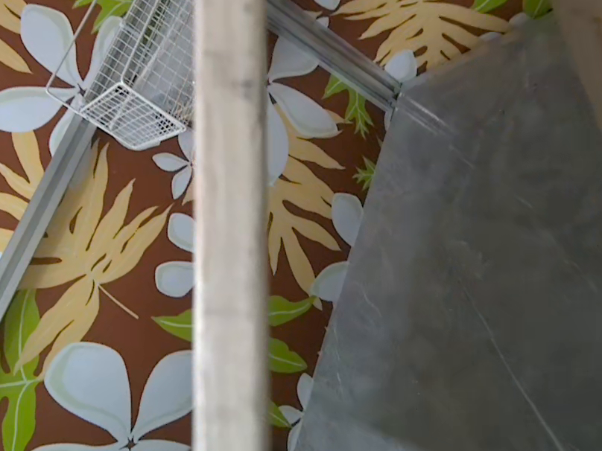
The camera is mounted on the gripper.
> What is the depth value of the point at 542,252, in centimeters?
49.2
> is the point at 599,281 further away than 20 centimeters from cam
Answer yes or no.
yes
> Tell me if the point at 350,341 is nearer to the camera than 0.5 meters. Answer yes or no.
no
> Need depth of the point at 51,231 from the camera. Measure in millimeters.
575
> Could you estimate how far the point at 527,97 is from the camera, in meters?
0.584
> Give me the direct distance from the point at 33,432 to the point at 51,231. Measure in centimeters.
21.6
